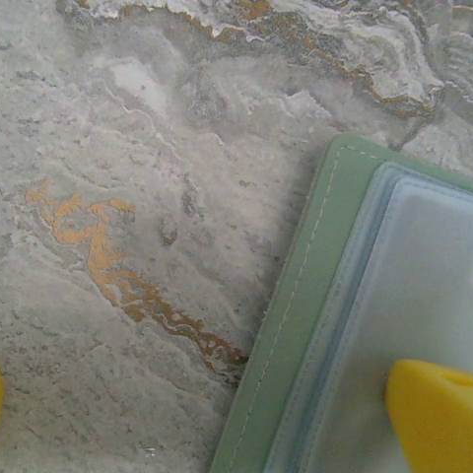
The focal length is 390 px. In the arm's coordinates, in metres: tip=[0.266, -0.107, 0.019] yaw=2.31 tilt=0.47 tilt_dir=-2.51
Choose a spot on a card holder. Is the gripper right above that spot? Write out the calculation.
Card holder: at (298, 326)
Spot straight below the gripper: (192, 373)
Gap right in the image ≈ 0.026 m
Gap up in the image ≈ 0.013 m
Image right, in the arm's axes = (cos(yaw), sin(yaw)) = (cos(2.31), sin(2.31)) = (-0.674, 0.739)
Image up, in the arm's axes = (-sin(yaw), cos(yaw)) = (-0.739, -0.674)
Move = gap right * image right + gap up * image up = 0.026 * (-0.674, 0.739) + 0.013 * (-0.739, -0.674) = (-0.027, 0.010) m
New position = tip + move = (0.266, -0.107) + (-0.027, 0.010) = (0.239, -0.097) m
Length of the move = sqrt((-0.027)^2 + 0.010^2) = 0.029 m
Lined up (within 0.02 m)? 0.029 >= 0.02, so no
